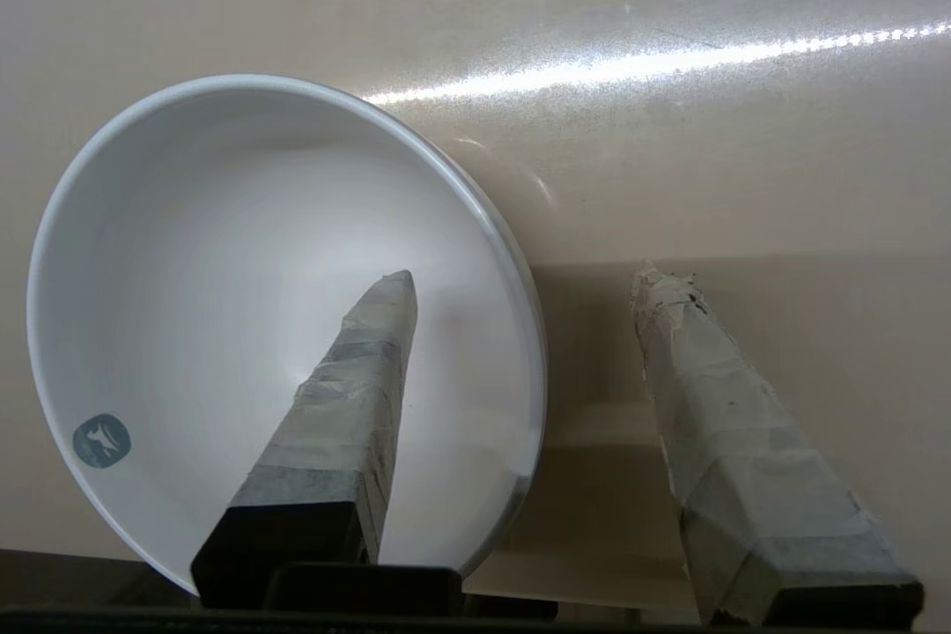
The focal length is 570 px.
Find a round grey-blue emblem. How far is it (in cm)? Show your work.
Position in the image: (102, 440)
Edges: (87, 420), (115, 463)
Size in the image = √((115 − 87)² + (463 − 420)²) = 51 px
True size ≈ 1.2 cm
Depth = focal length × true size ÷ size in the image = 570 × 1.2 ÷ 51 = 13.4 cm
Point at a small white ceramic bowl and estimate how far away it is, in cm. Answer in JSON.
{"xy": [207, 291], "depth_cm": 14.3}
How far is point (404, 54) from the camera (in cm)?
15.6
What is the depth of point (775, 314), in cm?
15.0
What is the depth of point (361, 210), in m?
0.14
